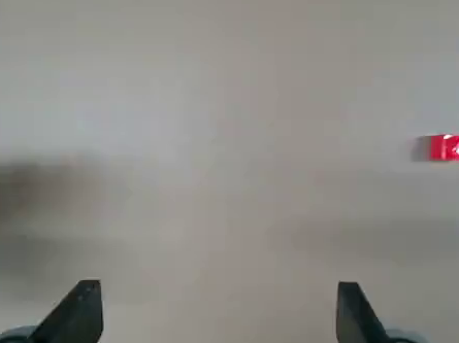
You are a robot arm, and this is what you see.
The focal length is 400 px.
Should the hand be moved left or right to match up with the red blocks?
Right
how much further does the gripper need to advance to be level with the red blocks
34.7 cm
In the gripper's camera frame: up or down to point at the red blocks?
Up
